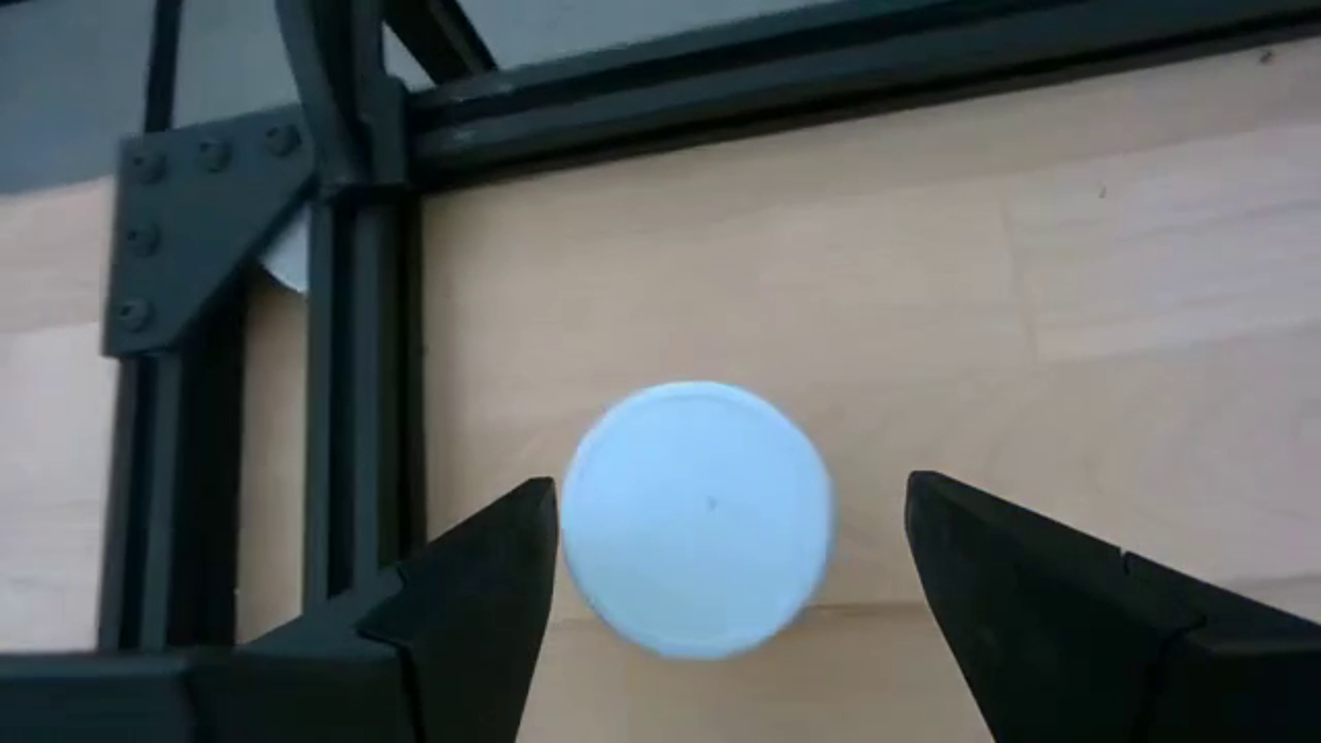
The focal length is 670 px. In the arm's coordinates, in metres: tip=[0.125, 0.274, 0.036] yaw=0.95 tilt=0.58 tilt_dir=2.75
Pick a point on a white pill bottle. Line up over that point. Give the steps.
White pill bottle: pixel (698, 517)
Where the gripper would land: (727, 495)
Error right in the image: about -0.002 m
Error up in the image: about -0.004 m
Image right, in the arm's axes = (cos(yaw), sin(yaw)) = (cos(0.95), sin(0.95)) = (0.582, 0.813)
Image up, in the arm's axes = (-sin(yaw), cos(yaw)) = (-0.813, 0.582)
Move = error right * image right + error up * image up = -0.002 * (0.582, 0.813) + (-0.004) * (-0.813, 0.582) = (0.002, -0.004) m
Goal = tip + move = (0.125, 0.274) + (0.002, -0.004) = (0.127, 0.270) m
Length of the move = sqrt(0.002^2 + (-0.004)^2) = 0.004 m
Lined up already (within 0.02 m)? 0.004 < 0.02, so yes
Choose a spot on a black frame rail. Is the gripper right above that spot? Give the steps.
Black frame rail: pixel (351, 413)
Where the gripper would land: (727, 495)
Error right in the image: about -0.093 m
Error up in the image: about 0.022 m
Image right, in the arm's axes = (cos(yaw), sin(yaw)) = (cos(0.95), sin(0.95)) = (0.582, 0.813)
Image up, in the arm's axes = (-sin(yaw), cos(yaw)) = (-0.813, 0.582)
Move = error right * image right + error up * image up = -0.093 * (0.582, 0.813) + 0.022 * (-0.813, 0.582) = (-0.072, -0.063) m
Goal = tip + move = (0.125, 0.274) + (-0.072, -0.063) = (0.053, 0.211) m
Length of the move = sqrt((-0.072)^2 + (-0.063)^2) = 0.096 m
Lined up (within 0.02 m)? 0.096 >= 0.02, so no
